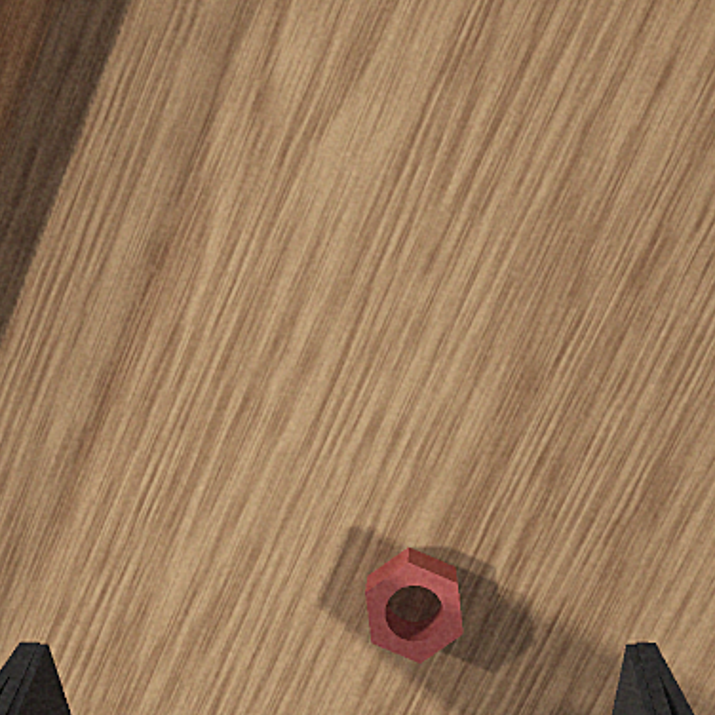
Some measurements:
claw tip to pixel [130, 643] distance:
0.076 m.
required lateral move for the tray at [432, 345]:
Right.
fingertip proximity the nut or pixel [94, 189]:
The nut.
